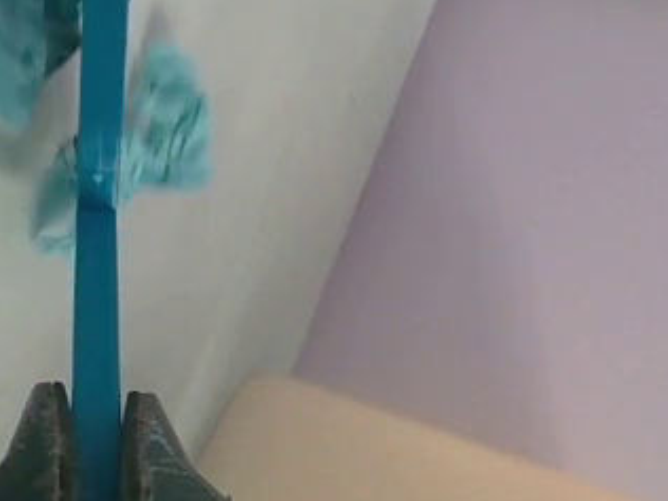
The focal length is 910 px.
Estimate how far from the lens the brush seen at 102,195 is. Roughly is fine. Say it as you would aloud.
fourteen centimetres
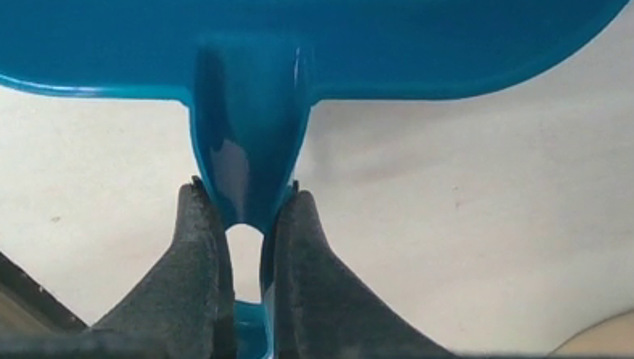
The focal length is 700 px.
Estimate how far from the lens the surface at 629,13 is. Roughly is fine. Say it as you would aloud.
fifteen centimetres
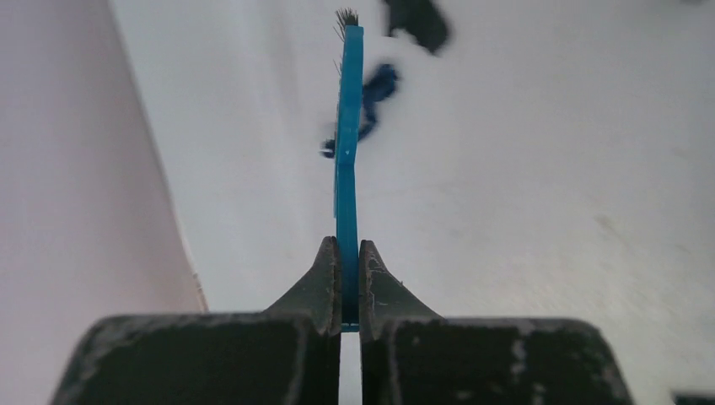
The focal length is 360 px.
Estimate how far from the lens the blue brush seen at 347,126 is. Roughly is fine. Say it as you would aloud.
sixteen centimetres
